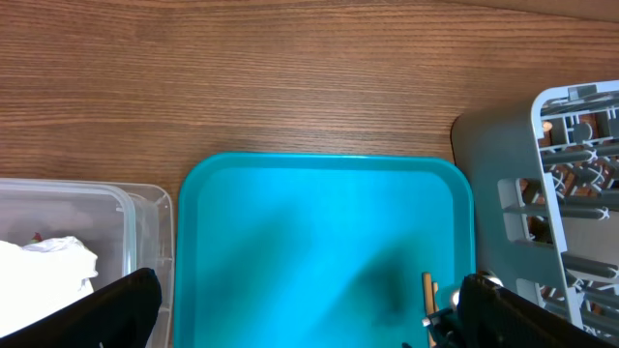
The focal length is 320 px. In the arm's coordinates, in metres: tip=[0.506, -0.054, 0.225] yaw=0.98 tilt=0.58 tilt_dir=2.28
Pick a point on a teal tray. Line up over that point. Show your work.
Teal tray: at (314, 231)
Going straight down, the gripper lands at: (269, 229)
Error right in the picture ≈ 0.046 m
Error up in the picture ≈ -0.003 m
Picture right, in the arm's axes = (cos(yaw), sin(yaw)) = (cos(0.98), sin(0.98)) = (0.557, 0.830)
Picture up, in the arm's axes = (-sin(yaw), cos(yaw)) = (-0.830, 0.557)
Move = error right * picture right + error up * picture up = 0.046 * (0.557, 0.830) + (-0.003) * (-0.830, 0.557) = (0.028, 0.037) m
Target = tip + move = (0.506, -0.054) + (0.028, 0.037) = (0.534, -0.017) m
Distance to move = sqrt(0.028^2 + 0.037^2) = 0.046 m
Lined up before the move (within 0.02 m)? 0.046 >= 0.02, so no
